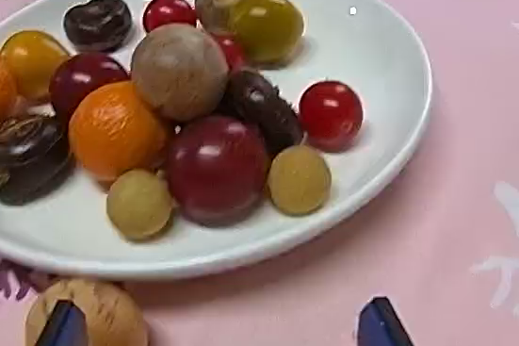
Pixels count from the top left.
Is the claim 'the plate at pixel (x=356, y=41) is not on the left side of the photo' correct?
Yes.
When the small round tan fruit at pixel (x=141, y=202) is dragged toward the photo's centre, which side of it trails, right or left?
Left.
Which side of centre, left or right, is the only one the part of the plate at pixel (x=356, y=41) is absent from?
Left.
